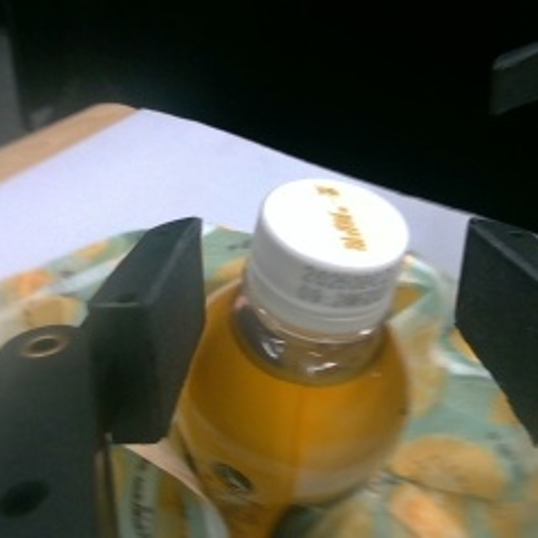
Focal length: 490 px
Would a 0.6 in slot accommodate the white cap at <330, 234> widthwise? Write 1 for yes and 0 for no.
0
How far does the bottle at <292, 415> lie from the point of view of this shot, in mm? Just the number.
102
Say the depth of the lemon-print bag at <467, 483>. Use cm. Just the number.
19.9
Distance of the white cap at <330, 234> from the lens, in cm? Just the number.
9.2
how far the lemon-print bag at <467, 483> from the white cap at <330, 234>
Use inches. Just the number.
6.1
